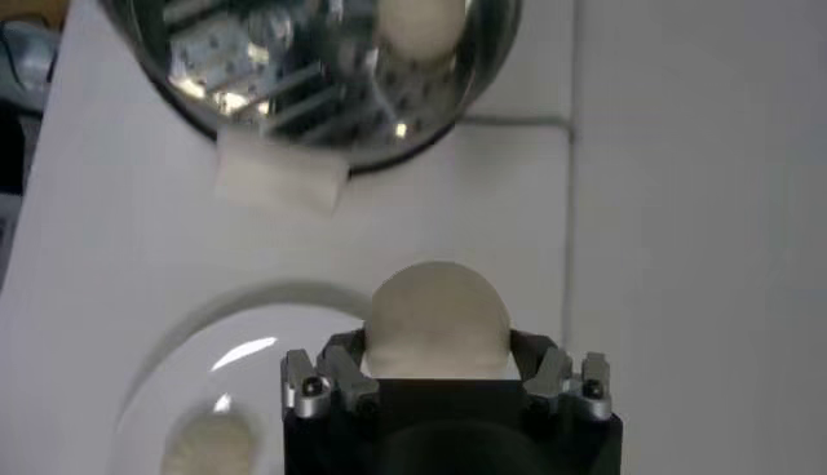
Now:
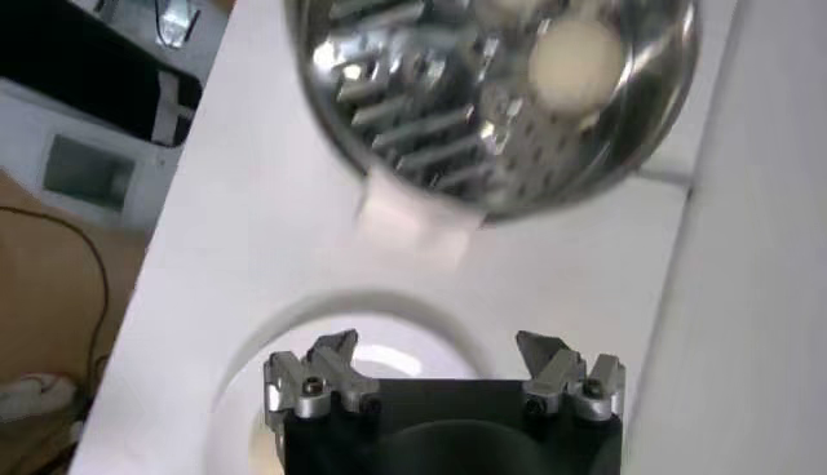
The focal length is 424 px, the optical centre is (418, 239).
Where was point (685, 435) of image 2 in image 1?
hidden
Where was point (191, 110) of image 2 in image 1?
hidden
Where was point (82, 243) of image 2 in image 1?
out of view
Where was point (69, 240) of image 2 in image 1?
out of view
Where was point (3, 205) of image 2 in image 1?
out of view
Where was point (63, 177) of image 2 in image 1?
out of view
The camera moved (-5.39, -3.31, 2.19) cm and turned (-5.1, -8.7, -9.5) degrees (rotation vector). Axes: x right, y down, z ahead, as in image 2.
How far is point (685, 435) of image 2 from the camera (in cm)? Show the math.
Same point in image 1: hidden, so can't triangulate
Depth by eye ≈ 52.2 cm
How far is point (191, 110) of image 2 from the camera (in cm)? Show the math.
Same point in image 1: hidden, so can't triangulate
Depth by eye ≈ 92.4 cm
